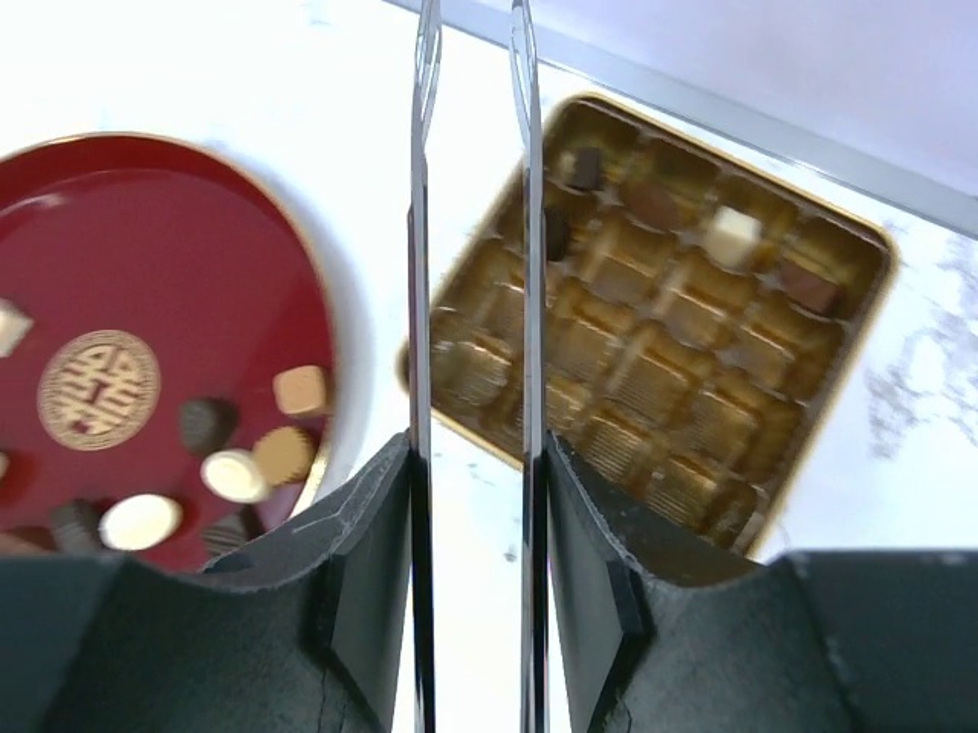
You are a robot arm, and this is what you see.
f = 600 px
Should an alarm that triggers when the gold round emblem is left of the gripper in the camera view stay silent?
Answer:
no
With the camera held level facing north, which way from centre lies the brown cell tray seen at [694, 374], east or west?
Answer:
east
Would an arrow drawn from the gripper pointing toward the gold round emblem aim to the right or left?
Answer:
left
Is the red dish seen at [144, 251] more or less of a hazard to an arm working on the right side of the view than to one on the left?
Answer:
less
